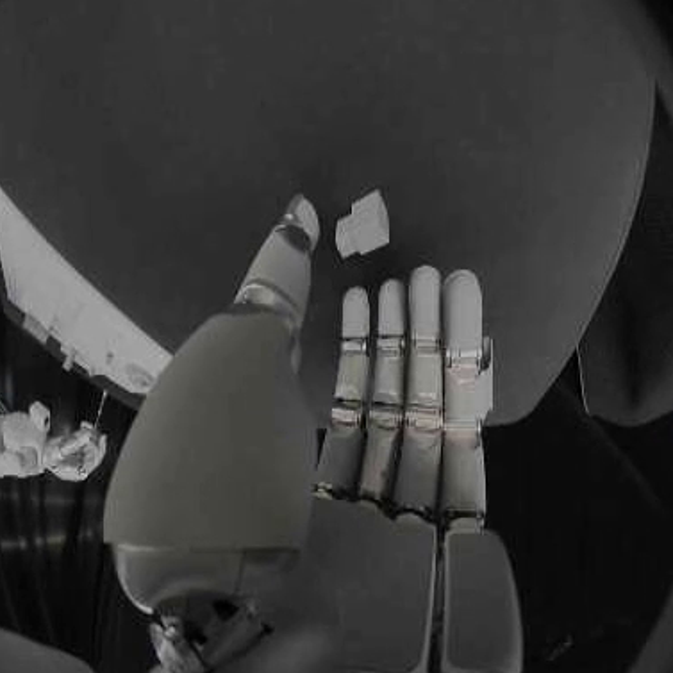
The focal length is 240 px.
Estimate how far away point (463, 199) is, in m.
0.103
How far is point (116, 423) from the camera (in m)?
1.416
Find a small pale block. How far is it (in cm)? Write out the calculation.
Position in the image: (361, 224)
Edge pixels: (352, 205), (371, 250)
Span in pixels = √((371 - 352)² + (250 - 205)²) = 49 px
True span ≈ 2.4 cm
Depth = focal length · true span / span in pixels = 240 · 2.4 / 49 = 11.8 cm
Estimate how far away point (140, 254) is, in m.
0.175
